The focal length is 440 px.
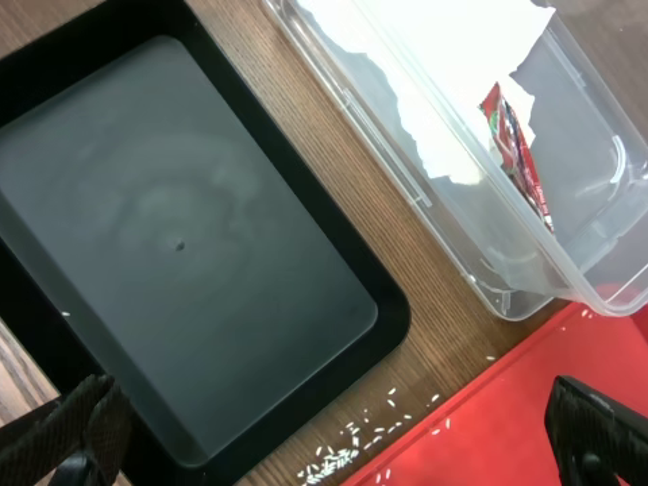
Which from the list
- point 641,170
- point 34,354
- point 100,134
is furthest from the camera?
point 641,170

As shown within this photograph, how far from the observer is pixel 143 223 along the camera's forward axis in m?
0.290

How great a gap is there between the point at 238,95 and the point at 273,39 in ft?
0.166

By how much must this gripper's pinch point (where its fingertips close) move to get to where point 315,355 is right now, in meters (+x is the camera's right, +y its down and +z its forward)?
(-0.008, 0.043, 0.204)

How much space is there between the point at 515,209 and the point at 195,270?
0.654 feet

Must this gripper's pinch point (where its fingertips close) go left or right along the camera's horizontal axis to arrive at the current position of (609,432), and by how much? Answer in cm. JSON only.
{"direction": "right", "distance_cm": 4.6}

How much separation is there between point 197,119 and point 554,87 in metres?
0.276

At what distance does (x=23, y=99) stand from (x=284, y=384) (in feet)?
0.813

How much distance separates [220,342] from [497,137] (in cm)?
23.2

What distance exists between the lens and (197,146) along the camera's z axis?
299 mm

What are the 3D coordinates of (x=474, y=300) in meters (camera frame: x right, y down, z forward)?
(0.112, 0.043, 0.322)

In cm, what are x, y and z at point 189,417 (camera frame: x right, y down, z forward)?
(-8.6, 11.2, 28.3)

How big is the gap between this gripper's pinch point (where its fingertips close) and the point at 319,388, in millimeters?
211

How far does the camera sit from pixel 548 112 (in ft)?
1.117

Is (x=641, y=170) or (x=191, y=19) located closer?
(x=191, y=19)

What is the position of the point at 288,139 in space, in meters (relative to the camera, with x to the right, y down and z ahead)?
(-0.025, -0.071, 0.305)

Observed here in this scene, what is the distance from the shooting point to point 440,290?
12.54 inches

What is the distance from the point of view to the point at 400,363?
30.9cm

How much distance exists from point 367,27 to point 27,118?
9.01 inches

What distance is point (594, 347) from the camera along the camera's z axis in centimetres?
33.0

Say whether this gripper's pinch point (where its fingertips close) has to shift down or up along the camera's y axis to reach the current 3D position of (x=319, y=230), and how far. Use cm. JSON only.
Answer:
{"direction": "up", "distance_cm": 4.3}

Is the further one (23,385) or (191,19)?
(191,19)

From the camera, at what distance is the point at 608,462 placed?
73 millimetres

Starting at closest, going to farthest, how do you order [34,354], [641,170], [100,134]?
1. [34,354]
2. [100,134]
3. [641,170]

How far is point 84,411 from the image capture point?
82 mm

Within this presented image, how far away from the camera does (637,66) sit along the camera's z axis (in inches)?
12.26
